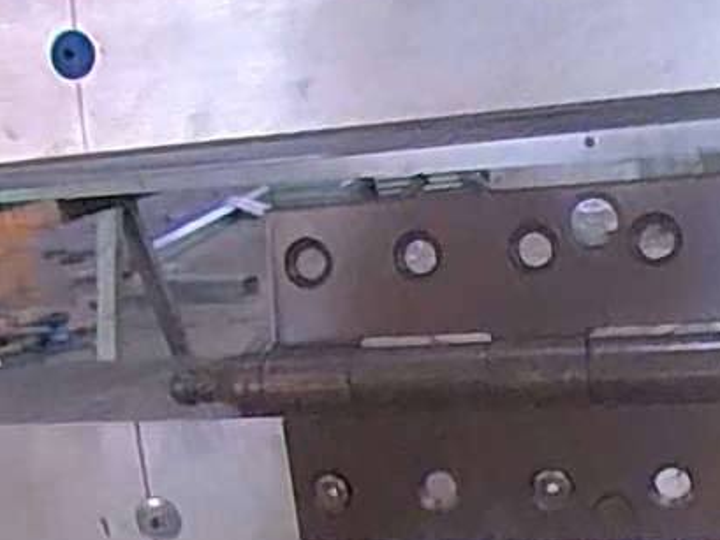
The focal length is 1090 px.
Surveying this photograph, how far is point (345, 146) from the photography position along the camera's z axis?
0.943ft

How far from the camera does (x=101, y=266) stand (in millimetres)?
323

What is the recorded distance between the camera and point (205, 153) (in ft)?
0.984

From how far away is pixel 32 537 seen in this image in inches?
13.45

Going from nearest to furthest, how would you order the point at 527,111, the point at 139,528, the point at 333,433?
1. the point at 527,111
2. the point at 333,433
3. the point at 139,528

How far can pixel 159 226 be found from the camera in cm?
31.4

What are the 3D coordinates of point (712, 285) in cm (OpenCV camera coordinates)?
(8.8, 0.4, 26.7)

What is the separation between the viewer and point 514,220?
0.924 feet

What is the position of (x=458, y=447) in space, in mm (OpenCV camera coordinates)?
(26, 47, 290)

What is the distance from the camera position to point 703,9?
251mm

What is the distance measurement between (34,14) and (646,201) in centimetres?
17.6

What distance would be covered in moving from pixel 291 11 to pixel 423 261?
74 mm

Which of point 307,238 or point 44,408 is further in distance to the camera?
point 44,408

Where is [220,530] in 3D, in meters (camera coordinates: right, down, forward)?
(-0.041, 0.077, 0.327)

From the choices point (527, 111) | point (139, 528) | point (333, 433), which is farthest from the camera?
point (139, 528)

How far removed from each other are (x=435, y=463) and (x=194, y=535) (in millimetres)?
83

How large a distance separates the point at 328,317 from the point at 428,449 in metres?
0.045

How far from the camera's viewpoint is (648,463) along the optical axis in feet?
0.916

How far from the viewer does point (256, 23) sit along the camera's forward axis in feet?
0.953

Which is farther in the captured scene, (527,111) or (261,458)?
(261,458)

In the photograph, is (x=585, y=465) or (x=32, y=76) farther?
(x=32, y=76)

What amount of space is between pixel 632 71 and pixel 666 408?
8.6 centimetres

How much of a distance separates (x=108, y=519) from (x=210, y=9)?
0.507 ft
